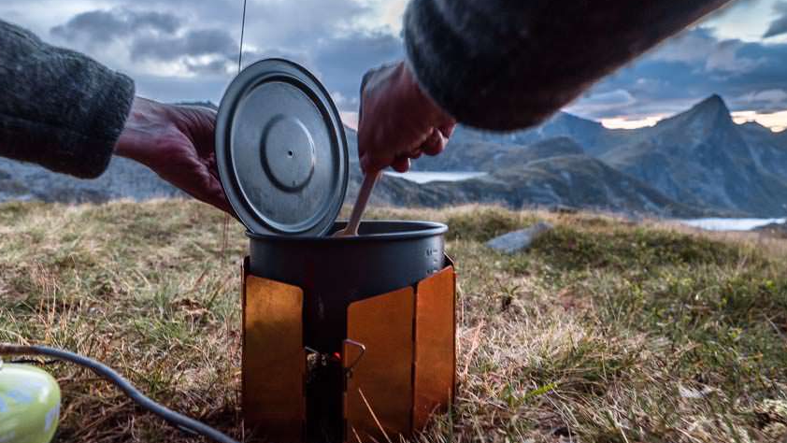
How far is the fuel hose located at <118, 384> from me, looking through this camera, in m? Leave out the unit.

0.432

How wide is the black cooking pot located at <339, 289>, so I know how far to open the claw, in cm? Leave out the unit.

17.1

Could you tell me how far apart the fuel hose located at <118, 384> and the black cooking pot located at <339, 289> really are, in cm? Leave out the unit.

17.7

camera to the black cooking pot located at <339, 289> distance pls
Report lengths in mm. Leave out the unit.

436

